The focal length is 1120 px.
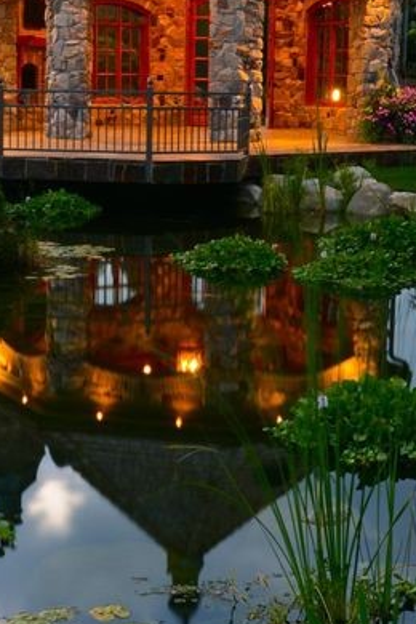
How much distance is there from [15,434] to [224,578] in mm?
2259

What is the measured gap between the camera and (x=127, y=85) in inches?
829

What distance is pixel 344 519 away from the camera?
4409 mm

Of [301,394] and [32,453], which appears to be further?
[301,394]

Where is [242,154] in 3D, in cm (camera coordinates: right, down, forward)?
(49, -227, 1610)

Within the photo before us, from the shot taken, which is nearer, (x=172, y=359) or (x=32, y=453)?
(x=32, y=453)

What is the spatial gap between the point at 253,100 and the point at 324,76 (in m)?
3.90

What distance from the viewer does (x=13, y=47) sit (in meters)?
21.8

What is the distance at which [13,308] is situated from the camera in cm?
1012

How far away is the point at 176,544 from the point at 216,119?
1343 centimetres

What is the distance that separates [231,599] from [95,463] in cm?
177

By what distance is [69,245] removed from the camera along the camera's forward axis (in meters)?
13.5

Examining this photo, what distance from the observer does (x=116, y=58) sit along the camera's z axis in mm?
20765

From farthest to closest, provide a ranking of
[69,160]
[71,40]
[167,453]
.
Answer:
[71,40], [69,160], [167,453]

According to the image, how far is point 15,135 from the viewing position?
18.4m

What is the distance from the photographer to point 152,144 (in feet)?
52.0

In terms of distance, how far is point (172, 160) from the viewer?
15.3m

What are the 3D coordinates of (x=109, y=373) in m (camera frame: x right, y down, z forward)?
(-0.71, 0.44, 8.14)

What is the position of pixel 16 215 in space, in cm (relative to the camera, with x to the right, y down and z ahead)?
(-258, -130, 1496)

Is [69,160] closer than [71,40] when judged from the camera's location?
Yes

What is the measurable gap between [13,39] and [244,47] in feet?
19.1

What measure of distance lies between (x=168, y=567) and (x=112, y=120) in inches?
604

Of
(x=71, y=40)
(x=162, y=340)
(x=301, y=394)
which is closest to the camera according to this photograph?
(x=301, y=394)
